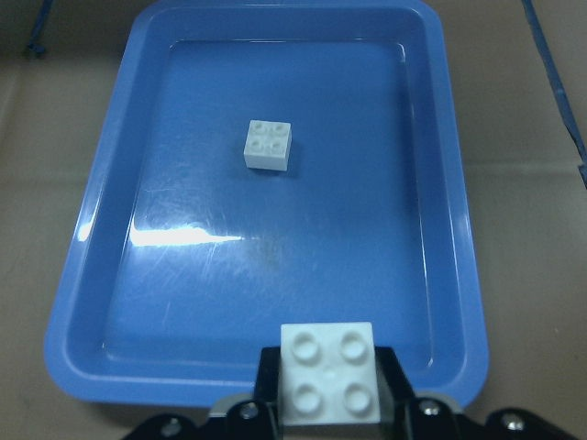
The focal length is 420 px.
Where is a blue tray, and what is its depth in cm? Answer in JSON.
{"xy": [200, 251], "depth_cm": 30.9}
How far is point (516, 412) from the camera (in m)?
0.108
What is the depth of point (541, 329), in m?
0.275
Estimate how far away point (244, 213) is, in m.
0.321
